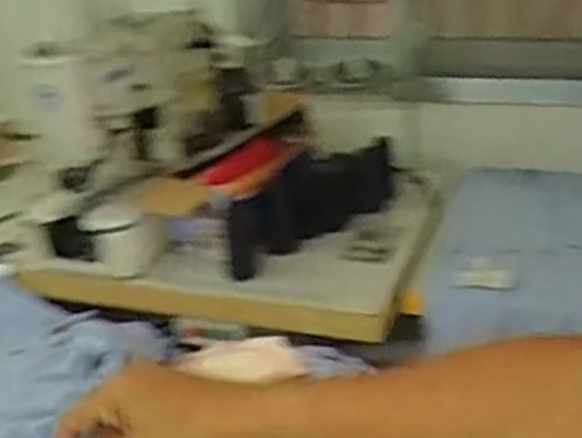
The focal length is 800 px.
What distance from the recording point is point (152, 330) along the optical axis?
3.887ft

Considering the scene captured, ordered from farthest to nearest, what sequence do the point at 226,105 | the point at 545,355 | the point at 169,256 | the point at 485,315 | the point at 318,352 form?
the point at 226,105 > the point at 169,256 > the point at 485,315 > the point at 318,352 > the point at 545,355

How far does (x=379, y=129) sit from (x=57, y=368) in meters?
0.959

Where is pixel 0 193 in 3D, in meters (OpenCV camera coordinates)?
(-0.569, -0.050, 1.579)

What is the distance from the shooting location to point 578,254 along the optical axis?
3.883ft

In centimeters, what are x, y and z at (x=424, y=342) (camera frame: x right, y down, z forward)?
(20.4, 18.8, 120.4)

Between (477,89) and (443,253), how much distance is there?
561mm

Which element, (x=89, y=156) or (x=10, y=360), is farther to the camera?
(x=89, y=156)

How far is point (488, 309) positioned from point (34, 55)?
77.5 cm

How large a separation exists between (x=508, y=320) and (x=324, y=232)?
337 millimetres

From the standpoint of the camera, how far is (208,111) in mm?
1442

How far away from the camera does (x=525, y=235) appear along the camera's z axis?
1.223m

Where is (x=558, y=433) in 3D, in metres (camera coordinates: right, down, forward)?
(0.122, 0.097, 0.358)

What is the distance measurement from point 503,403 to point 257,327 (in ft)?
2.816

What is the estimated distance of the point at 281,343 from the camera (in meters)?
0.987

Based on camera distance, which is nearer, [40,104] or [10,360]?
[10,360]

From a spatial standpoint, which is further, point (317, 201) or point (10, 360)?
point (317, 201)

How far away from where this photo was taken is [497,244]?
3.986ft

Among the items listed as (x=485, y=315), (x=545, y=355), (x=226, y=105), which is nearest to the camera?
(x=545, y=355)

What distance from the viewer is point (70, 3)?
1.455 meters

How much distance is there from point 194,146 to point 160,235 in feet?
0.833

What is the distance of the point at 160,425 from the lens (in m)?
0.421

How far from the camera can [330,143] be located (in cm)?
182.0
